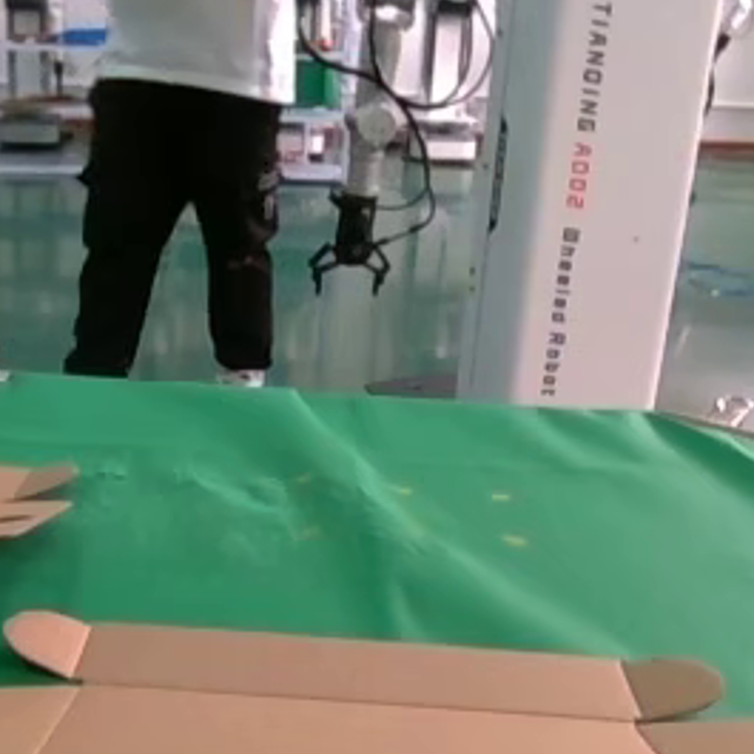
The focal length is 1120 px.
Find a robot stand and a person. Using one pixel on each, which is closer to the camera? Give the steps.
Robot stand: pixel (590, 106), depth ≈ 144.4 cm
Person: pixel (177, 24), depth ≈ 191.1 cm
Compare the depths: 144.4 < 191.1
Answer: robot stand
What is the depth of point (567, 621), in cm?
51.7
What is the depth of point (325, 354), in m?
2.990
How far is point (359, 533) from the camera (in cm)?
59.3
